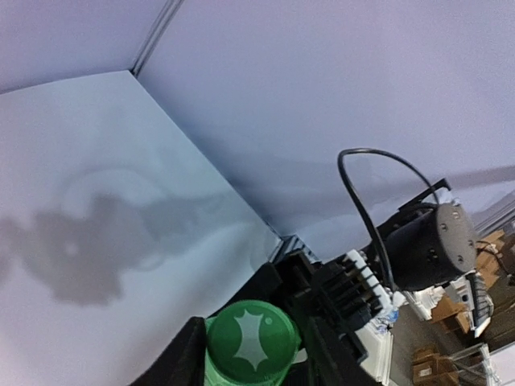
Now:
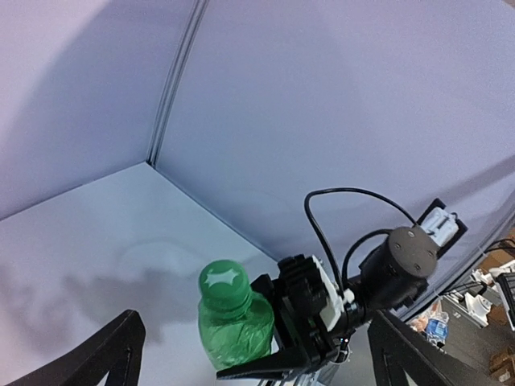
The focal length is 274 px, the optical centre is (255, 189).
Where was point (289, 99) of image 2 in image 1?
[309, 37]
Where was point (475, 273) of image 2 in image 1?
hidden
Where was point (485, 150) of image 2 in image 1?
[489, 151]
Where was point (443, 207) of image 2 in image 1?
[450, 189]
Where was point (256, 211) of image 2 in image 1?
[239, 146]
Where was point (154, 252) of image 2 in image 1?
[121, 168]
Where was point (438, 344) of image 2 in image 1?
[388, 326]
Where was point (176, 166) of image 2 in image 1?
[161, 82]
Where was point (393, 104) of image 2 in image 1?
[417, 76]
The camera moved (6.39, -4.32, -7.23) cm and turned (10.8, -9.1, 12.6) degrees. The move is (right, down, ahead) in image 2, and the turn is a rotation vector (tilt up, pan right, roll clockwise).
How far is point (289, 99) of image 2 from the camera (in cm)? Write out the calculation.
In image 1: (309, 37)
Lens distortion: too large to triangulate
Depth ≈ 68.3 cm
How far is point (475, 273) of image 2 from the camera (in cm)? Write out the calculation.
In image 1: hidden, so can't triangulate
Depth ≈ 58.5 cm
